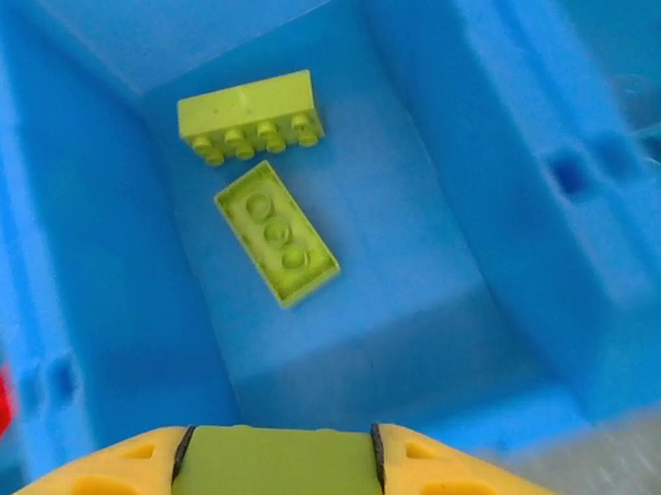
max dimension of the yellow-green plastic brick at (294, 261): 0.064 m
true width of the yellow-green plastic brick at (294, 261): 0.033 m
